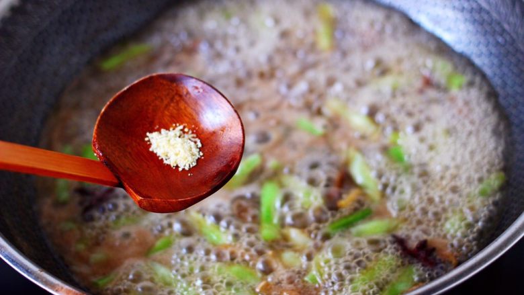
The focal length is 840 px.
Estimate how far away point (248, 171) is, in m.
0.44
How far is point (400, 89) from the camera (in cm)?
47.7
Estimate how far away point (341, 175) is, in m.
0.44
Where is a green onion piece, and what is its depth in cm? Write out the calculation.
Pixel: (269, 211)
Endpoints: (269, 240), (270, 181)
Apparent span = sqrt((270 - 269)^2 + (240 - 181)^2) = 59 px
Actual span: about 3.0 cm
Distance from the camera = focal length * actual span / apparent span = 840 * 3.0 / 59 = 42.7 cm
